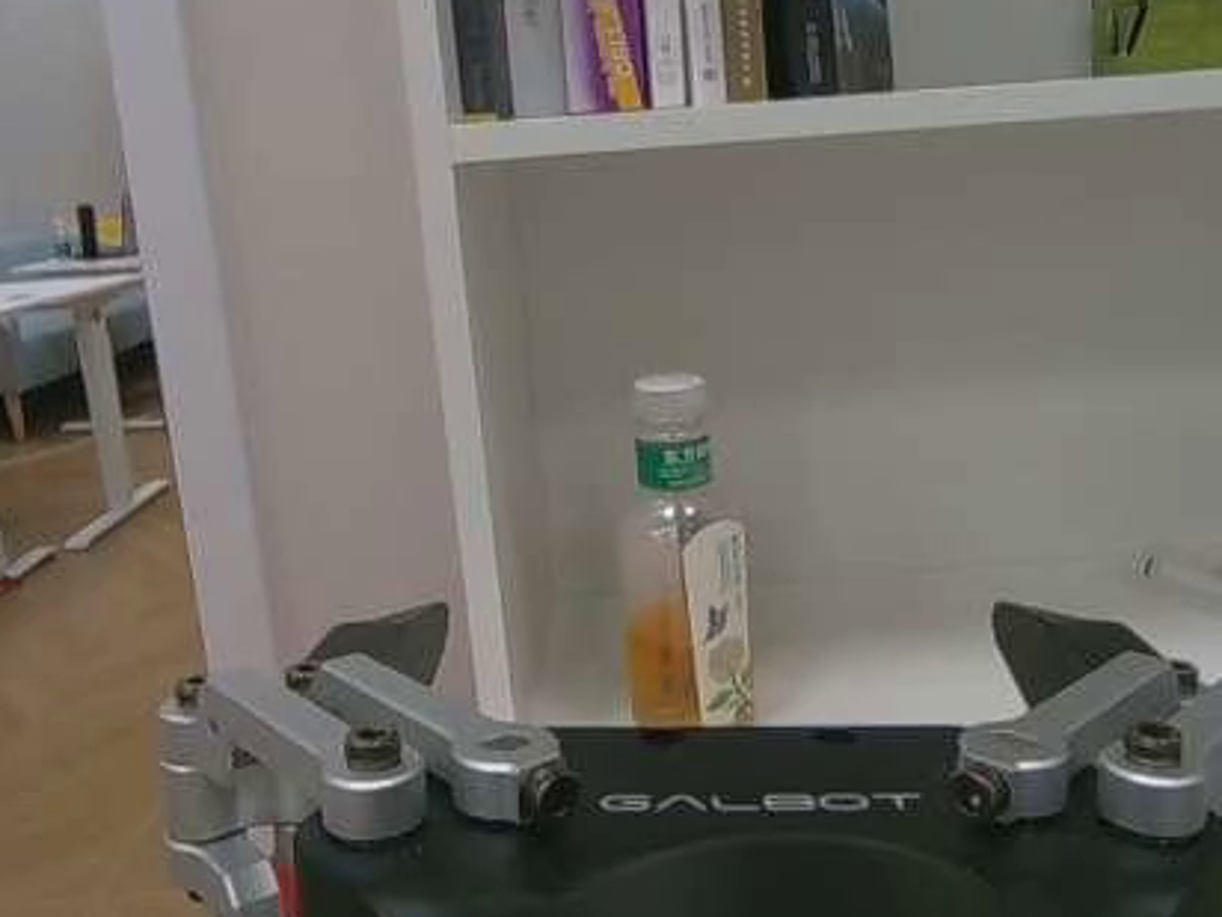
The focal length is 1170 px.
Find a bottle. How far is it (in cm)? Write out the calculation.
Position in the image: (680, 547)
Edge pixels: (620, 553), (744, 548)
Size in pixels = √((744 − 620)² + (553 − 548)²) = 124 px
Real size ≈ 6.7 cm
Distance = focal length × real size / size in pixels = 1170 × 6.7 / 124 = 63.2 cm
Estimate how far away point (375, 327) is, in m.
0.819
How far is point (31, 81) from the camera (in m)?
5.367
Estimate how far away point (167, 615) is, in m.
2.819
